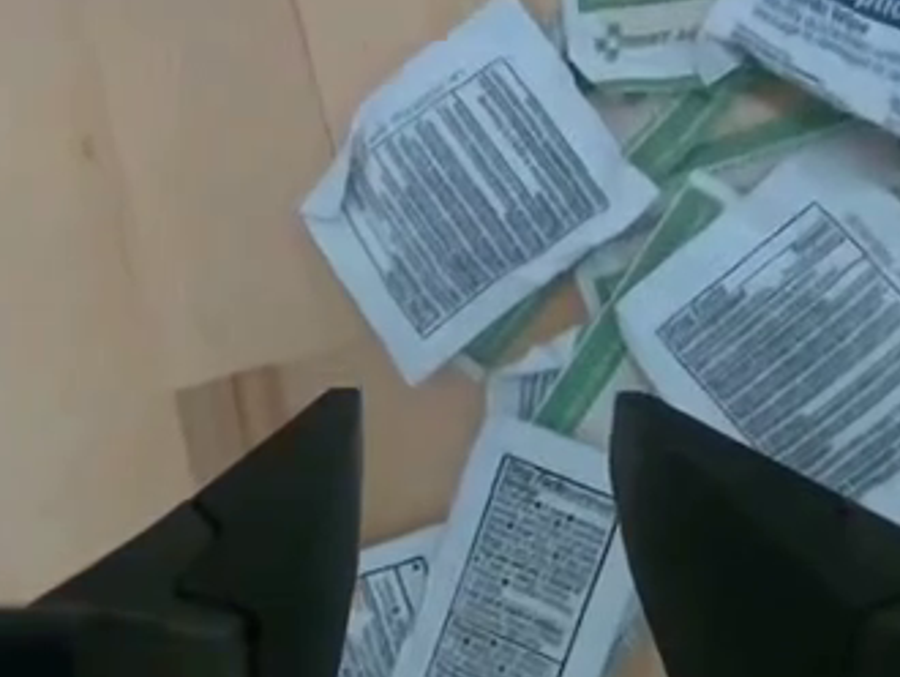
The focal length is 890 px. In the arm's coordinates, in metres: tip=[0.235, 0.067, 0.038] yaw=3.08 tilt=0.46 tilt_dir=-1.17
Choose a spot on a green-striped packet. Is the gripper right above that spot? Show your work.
Green-striped packet: at (601, 350)
Where the gripper would land: (526, 389)
Gap right in the picture: about 0.013 m
Gap up in the picture: about 0.007 m
Picture right, in the arm's axes = (cos(yaw), sin(yaw)) = (cos(3.08), sin(3.08)) = (-0.998, 0.062)
Picture up, in the arm's axes = (-sin(yaw), cos(yaw)) = (-0.062, -0.998)
Move = gap right * picture right + gap up * picture up = 0.013 * (-0.998, 0.062) + 0.007 * (-0.062, -0.998) = (-0.013, -0.006) m
New position = tip + move = (0.235, 0.067) + (-0.013, -0.006) = (0.222, 0.061) m
Length of the move = sqrt((-0.013)^2 + (-0.006)^2) = 0.014 m
Lined up (within 0.02 m)? 0.014 < 0.02, so yes
